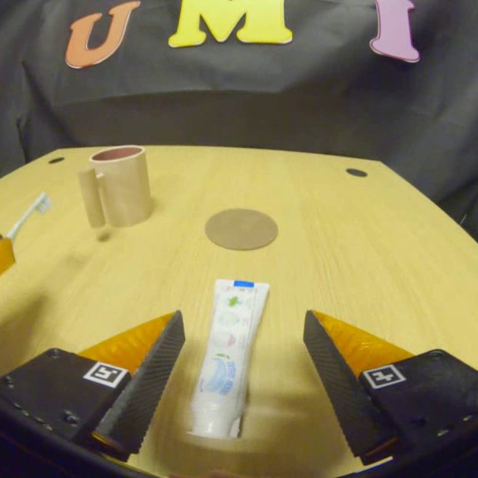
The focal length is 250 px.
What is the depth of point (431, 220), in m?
0.33
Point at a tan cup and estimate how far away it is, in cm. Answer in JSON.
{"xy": [116, 193], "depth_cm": 25.5}
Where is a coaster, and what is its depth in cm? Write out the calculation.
Pixel: (242, 229)
Edges: (205, 229), (277, 229)
Size in pixels = 277 − 205 = 72 px
Physical size ≈ 8.5 cm
Distance from the camera = focal length × physical size / size in pixels = 250 × 8.5 / 72 = 29.5 cm
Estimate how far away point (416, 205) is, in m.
0.38
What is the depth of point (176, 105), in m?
0.57
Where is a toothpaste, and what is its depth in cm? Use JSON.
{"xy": [238, 296], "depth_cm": 18.7}
